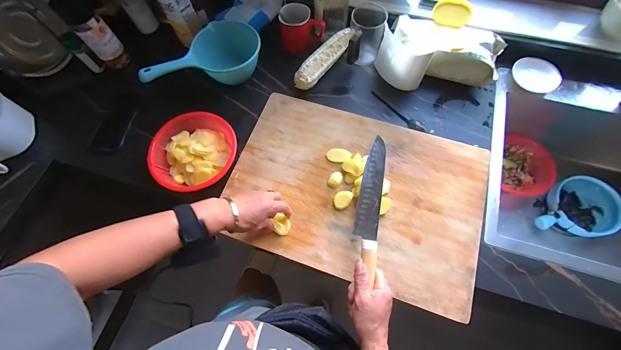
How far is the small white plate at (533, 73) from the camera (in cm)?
64.5
